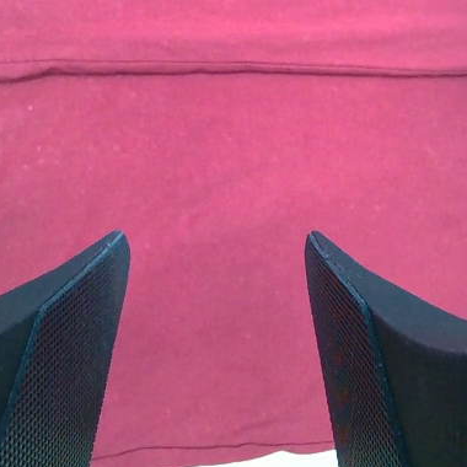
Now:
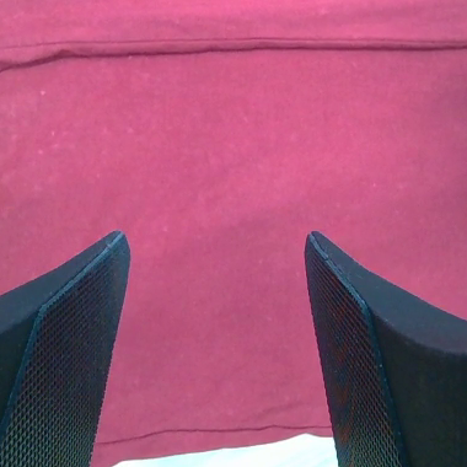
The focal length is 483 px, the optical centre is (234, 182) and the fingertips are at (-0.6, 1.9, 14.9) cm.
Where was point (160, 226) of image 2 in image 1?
[142, 243]
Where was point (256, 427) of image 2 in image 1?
[233, 444]
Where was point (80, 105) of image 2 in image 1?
[67, 121]
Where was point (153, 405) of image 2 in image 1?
[130, 421]
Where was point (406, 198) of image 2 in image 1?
[382, 219]
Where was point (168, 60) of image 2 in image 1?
[156, 80]
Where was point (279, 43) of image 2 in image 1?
[264, 67]
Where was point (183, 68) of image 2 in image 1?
[170, 88]
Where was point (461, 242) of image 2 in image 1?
[435, 263]
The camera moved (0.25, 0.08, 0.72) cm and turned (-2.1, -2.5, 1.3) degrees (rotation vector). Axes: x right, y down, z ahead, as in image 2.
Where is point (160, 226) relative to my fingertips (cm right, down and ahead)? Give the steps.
Same point in image 1: (142, 243)
Lens distortion: small
Without the rotation = (142, 243) rotated by (2.1, 2.5, -1.3) degrees = (165, 227)
Shift in x = 165 - 160 = 5 px, too small to triangulate
Depth by eye ≈ 29.0 cm
Right of the camera = (x - centre x) * depth / focal length = (160 - 234) * 29.0 / 483 = -4.4 cm
Down from the camera = (y - centre y) * depth / focal length = (226 - 182) * 29.0 / 483 = 2.6 cm
From the fingertips = (right, down, depth) - fingertips = (-4.4, 2.6, 29.0) - (-0.6, 1.9, 14.9) = (-3.8, 0.7, 14.1) cm
If I closed now, would that point be between the fingertips? no
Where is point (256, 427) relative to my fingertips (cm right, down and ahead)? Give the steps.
Same point in image 1: (233, 444)
Lens distortion: small
Without the rotation = (233, 444) rotated by (2.1, 2.5, -1.3) degrees = (260, 422)
Shift in y = 422 - 427 = -5 px, too small to triangulate
Depth by eye ≈ 28.4 cm
Right of the camera = (x - centre x) * depth / focal length = (256 - 234) * 28.4 / 483 = 1.3 cm
Down from the camera = (y - centre y) * depth / focal length = (427 - 182) * 28.4 / 483 = 14.4 cm
From the fingertips = (right, down, depth) - fingertips = (1.3, 14.4, 28.4) - (-0.6, 1.9, 14.9) = (1.9, 12.5, 13.5) cm
If I closed now, would that point be between the fingertips? no
